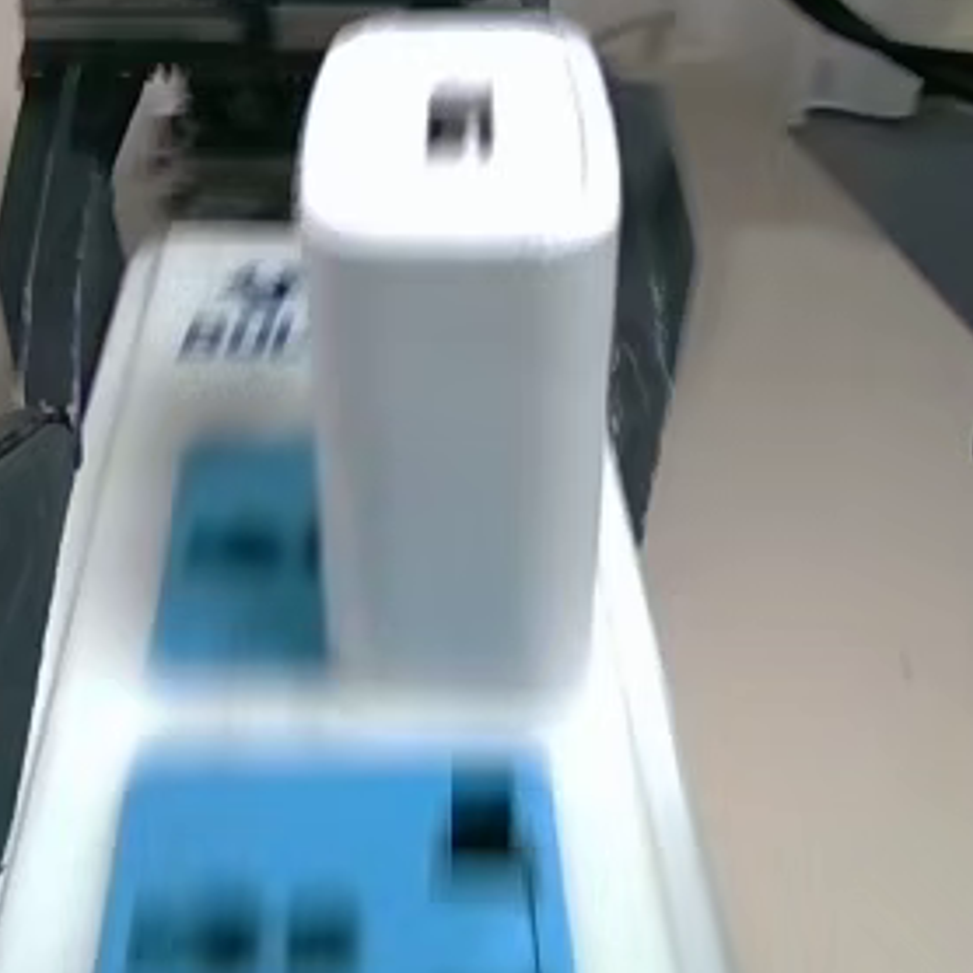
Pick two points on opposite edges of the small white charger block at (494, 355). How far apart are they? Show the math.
Actual size ≈ 2.5 cm
Endpoints: (309, 355), (610, 355)
Size in pixels = 610 - 309 = 301 px
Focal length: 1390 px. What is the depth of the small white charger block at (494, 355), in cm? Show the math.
Distance = focal length * actual size / size in pixels = 1390 * 2.5 / 301 = 11.5 cm
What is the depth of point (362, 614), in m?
0.124
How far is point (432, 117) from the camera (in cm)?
12.0
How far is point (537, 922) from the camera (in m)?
0.108
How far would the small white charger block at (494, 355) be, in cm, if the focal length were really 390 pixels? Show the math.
Distance = focal length * actual size / size in pixels = 390 * 2.5 / 301 = 3.2 cm
